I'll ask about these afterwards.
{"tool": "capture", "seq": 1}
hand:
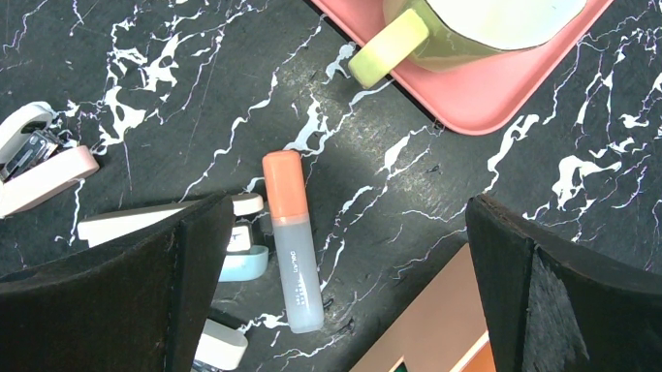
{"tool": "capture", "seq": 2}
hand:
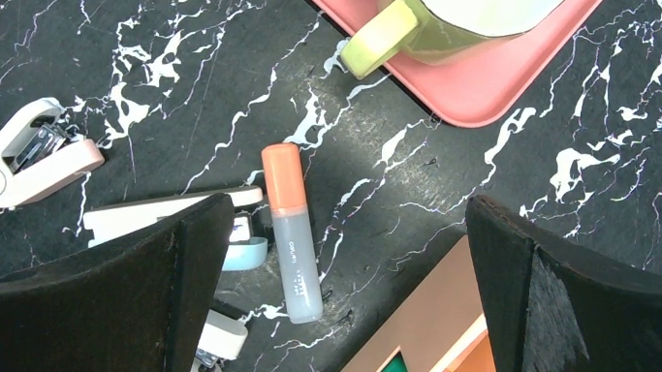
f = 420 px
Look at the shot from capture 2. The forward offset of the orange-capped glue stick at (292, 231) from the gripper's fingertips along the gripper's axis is 2 inches.
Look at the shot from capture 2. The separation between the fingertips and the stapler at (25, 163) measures 9 inches.
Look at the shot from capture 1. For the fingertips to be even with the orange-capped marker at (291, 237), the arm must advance 2 inches.
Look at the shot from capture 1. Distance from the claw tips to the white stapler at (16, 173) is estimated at 8 inches.
